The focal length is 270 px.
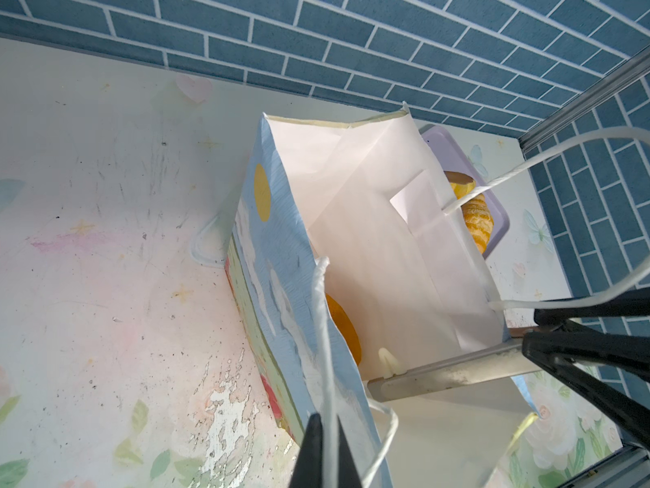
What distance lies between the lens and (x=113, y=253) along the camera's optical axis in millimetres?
337

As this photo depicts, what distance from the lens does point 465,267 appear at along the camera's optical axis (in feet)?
0.608

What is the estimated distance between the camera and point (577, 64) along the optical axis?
59.0 centimetres

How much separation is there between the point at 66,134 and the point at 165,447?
38.7 centimetres

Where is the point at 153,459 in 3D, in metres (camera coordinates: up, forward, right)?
(-0.222, 0.284, -0.190)

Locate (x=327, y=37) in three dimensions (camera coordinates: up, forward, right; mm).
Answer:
(304, 462, 3)

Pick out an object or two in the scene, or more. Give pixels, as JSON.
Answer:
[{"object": "white cord handle", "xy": [324, 338]}]

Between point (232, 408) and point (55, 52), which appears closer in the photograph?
point (232, 408)

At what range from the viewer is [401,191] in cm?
19.8

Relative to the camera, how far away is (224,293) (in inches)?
14.36

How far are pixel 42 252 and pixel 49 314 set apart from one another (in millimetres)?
69

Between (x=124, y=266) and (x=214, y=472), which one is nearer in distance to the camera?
(x=214, y=472)

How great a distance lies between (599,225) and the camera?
654mm

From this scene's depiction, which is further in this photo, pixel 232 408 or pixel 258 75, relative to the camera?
pixel 258 75

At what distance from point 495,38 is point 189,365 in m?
0.687

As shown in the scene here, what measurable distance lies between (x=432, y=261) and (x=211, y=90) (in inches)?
17.38

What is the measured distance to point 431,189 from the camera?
0.614 feet

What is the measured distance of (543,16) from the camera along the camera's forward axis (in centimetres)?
48.7
